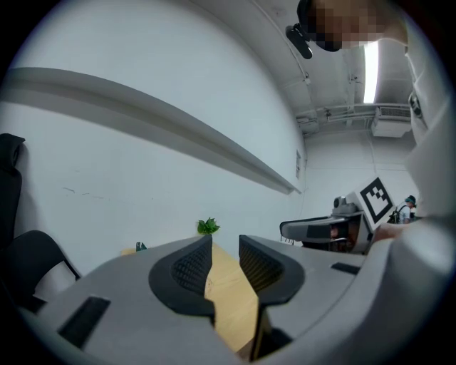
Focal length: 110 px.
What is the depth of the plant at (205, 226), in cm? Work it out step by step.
Actual size ≈ 14.5 cm
Edge pixels: (197, 229), (216, 224)
Size in the image = √((216 - 197)² + (229 - 224)²) = 20 px
Distance from the camera = focal length · actual size / size in the image = 110 · 14.5 / 20 = 79.8 cm
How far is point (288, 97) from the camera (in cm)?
171.8
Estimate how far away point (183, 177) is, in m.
0.656
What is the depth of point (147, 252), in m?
0.063
